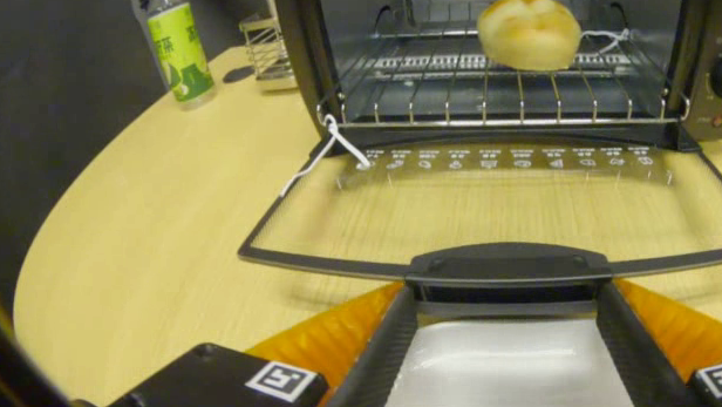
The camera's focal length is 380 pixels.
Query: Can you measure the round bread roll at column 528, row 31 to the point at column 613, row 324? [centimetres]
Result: Approximately 18.0 cm.
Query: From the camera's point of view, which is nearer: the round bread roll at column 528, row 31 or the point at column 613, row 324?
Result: The point at column 613, row 324.
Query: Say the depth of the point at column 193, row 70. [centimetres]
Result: Approximately 43.2 cm.
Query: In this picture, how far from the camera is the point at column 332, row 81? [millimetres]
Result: Approximately 257 mm.
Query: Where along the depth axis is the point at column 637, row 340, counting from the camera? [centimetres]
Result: Approximately 8.6 cm.
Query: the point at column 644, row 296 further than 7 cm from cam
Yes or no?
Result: Yes.
